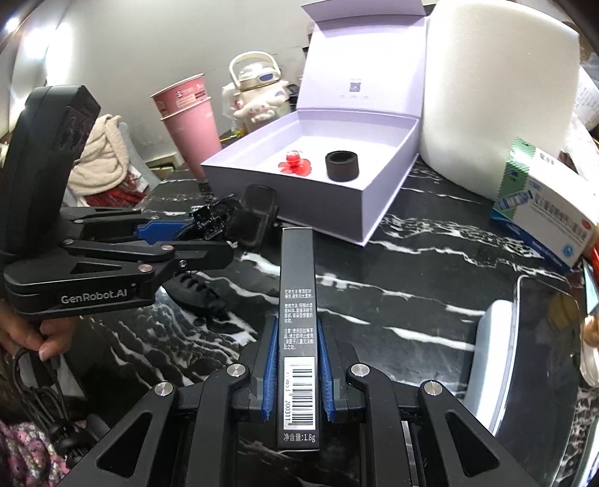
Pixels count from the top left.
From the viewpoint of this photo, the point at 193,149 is 32.8 centimetres away.
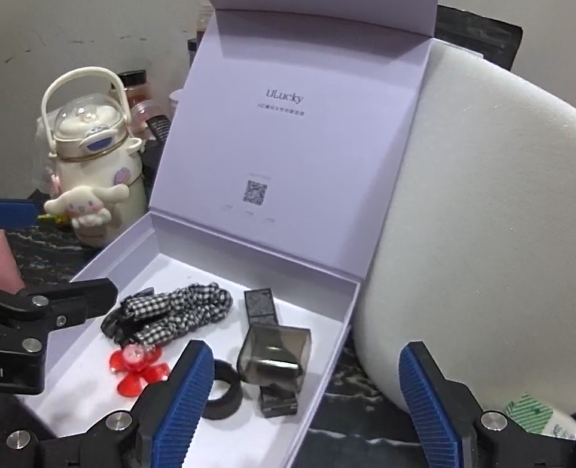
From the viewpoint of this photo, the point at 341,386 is 28.1 centimetres away.
